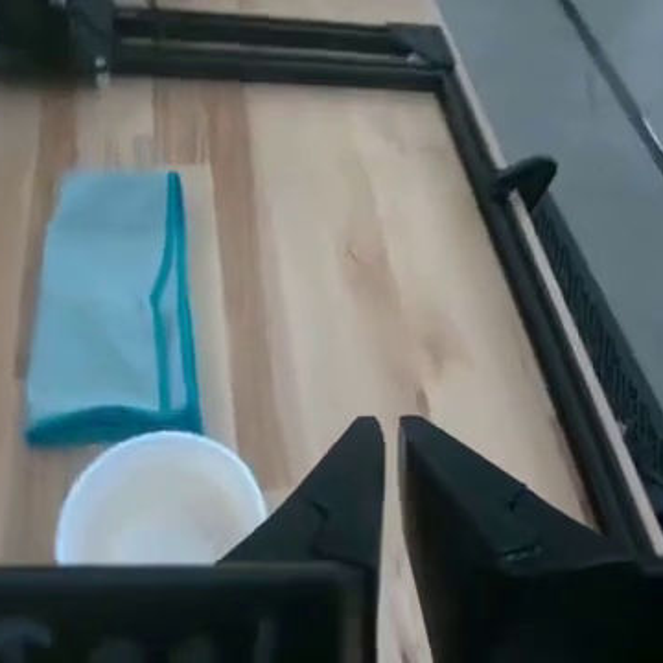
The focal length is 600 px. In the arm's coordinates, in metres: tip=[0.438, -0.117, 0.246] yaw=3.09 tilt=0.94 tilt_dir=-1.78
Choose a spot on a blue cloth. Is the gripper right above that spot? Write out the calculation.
Blue cloth: at (113, 365)
Going straight down, the gripper lands at: (248, 615)
Offset right in the image ≈ -0.094 m
Offset up in the image ≈ 0.133 m
Image right, in the arm's axes = (cos(yaw), sin(yaw)) = (cos(3.09), sin(3.09)) = (-0.999, 0.052)
Image up, in the arm's axes = (-sin(yaw), cos(yaw)) = (-0.052, -0.999)
Move = offset right × image right + offset up × image up = -0.094 × (-0.999, 0.052) + 0.133 × (-0.052, -0.999) = (0.087, -0.138) m
Target = tip + move = (0.438, -0.117) + (0.087, -0.138) = (0.525, -0.255) m
Length of the move = √(0.087² + (-0.138)²) = 0.163 m
Lined up (within 0.02 m)? 0.163 ≥ 0.02, so no
